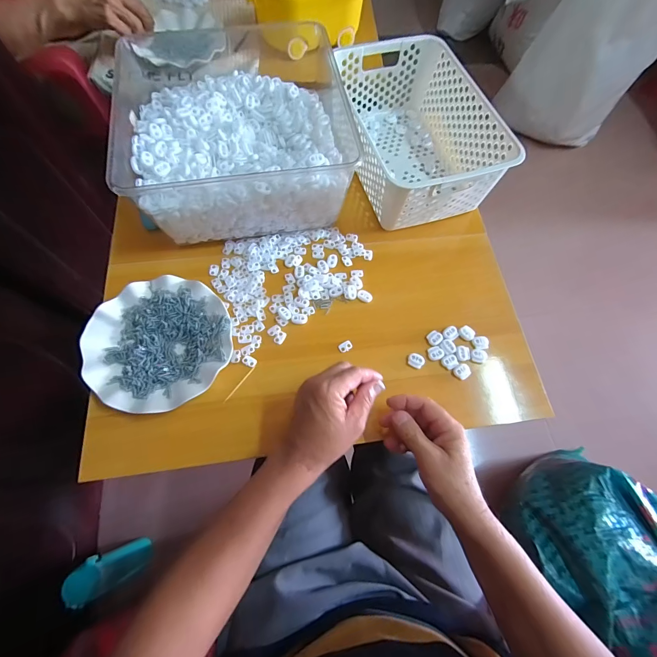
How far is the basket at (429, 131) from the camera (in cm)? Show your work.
Opposite edges: (415, 36), (450, 218)
Physical size ≈ 30.7 cm
Apparent size = √((450 − 415)² + (218 − 36)²) = 185 px
Focal length ≈ 330 px
Depth = focal length × physical size / apparent size = 330 × 30.7 / 185 = 54.8 cm
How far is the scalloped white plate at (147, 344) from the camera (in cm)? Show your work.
Opposite edges: (79, 344), (233, 344)
Physical size ≈ 20.5 cm
Apparent size = 233 − 79 = 154 px
Depth = focal length × physical size / apparent size = 330 × 20.5 / 154 = 43.9 cm
